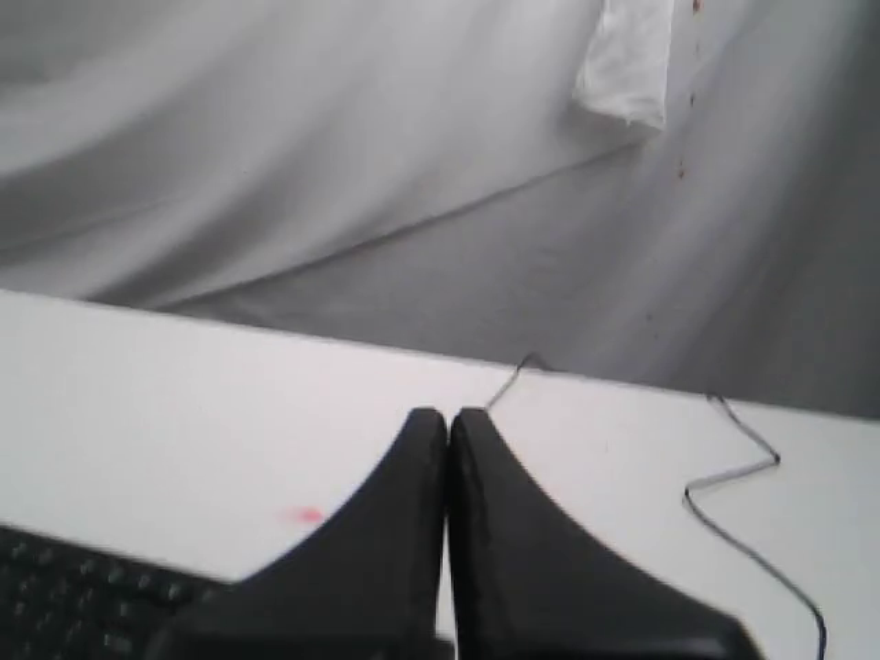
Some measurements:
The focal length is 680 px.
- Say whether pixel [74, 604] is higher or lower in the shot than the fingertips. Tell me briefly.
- Pixel [74, 604] is lower in the shot.
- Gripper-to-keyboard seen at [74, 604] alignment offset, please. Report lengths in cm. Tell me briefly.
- It needs 18 cm to the left and 19 cm down.
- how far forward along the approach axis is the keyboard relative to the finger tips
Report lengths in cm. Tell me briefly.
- That'd be 17 cm.
